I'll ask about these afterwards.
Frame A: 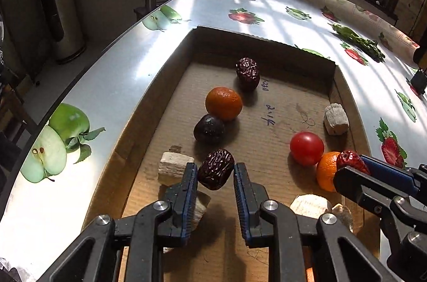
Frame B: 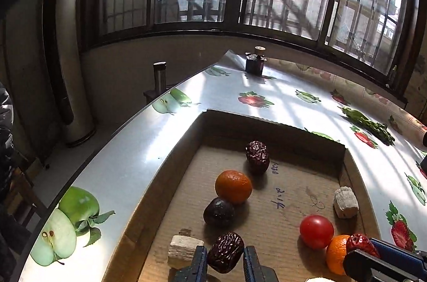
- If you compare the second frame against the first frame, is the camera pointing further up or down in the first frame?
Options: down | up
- down
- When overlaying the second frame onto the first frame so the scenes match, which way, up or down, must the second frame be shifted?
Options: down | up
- up
